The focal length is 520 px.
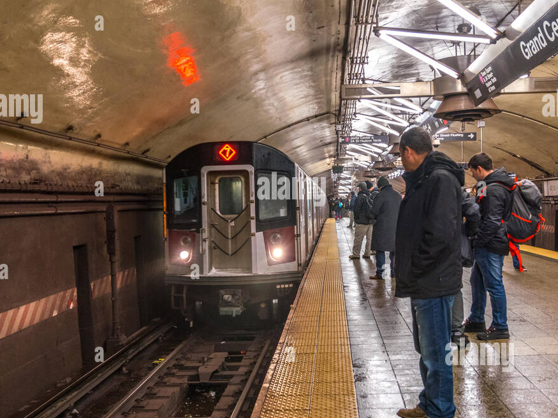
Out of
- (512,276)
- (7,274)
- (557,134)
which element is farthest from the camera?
(557,134)

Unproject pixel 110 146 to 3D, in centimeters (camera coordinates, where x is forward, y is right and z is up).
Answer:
(875, -283, 104)

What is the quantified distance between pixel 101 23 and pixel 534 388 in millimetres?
5161

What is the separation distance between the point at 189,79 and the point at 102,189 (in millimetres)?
2630

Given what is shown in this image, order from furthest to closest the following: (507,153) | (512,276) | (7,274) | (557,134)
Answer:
(507,153) > (557,134) > (512,276) > (7,274)

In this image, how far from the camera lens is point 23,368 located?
6.53 metres

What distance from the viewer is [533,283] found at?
29.1ft

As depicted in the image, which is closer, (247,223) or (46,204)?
(46,204)

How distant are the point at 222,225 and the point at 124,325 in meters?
2.82

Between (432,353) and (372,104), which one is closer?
(432,353)

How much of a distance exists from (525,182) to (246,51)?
4333mm

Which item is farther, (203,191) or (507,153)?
(507,153)

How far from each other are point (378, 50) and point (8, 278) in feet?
24.5

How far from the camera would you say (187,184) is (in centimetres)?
897

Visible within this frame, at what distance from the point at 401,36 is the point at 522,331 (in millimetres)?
6043

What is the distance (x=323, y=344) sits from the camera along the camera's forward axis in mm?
5555

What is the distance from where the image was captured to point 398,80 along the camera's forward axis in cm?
1268

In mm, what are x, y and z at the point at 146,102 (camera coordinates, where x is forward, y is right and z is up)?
(7863, -1994, 1598)

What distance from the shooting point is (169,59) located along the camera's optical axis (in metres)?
6.70

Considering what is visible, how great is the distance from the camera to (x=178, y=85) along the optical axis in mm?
7765

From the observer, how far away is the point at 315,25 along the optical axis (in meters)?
7.60

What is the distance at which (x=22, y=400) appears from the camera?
21.0 feet

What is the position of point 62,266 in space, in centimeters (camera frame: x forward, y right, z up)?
(773, -321, -85)
